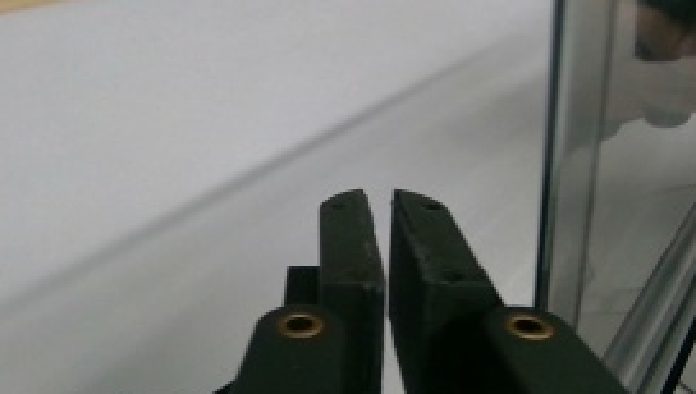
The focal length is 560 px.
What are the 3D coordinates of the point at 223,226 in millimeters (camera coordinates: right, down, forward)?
(-44, 10, 194)

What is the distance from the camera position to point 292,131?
0.782 ft

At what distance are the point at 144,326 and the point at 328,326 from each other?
111mm

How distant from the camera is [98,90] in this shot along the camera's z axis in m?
0.224

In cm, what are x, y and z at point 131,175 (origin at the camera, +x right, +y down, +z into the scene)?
(-7.9, -0.8, 19.9)

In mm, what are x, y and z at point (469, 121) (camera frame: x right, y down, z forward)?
(60, -37, 278)

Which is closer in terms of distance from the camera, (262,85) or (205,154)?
(205,154)

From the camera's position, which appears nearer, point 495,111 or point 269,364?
point 269,364

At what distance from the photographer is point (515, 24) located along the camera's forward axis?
36.5cm

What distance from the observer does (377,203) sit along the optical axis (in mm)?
223

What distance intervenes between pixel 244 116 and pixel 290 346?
0.601 ft

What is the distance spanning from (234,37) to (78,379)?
0.602ft

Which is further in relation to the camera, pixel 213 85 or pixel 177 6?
pixel 177 6

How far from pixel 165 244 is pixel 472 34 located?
23.8 cm

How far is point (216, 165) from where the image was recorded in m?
0.213

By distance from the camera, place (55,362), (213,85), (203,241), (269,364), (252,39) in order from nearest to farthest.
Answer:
(269,364), (55,362), (203,241), (213,85), (252,39)

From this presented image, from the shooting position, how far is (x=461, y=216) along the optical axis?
0.756ft

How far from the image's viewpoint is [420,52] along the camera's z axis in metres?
0.312

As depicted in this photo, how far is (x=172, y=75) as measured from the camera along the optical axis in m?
0.243

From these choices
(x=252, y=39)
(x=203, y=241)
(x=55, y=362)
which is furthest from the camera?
(x=252, y=39)

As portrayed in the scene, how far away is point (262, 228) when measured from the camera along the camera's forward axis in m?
0.198

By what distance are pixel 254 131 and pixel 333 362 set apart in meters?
0.179
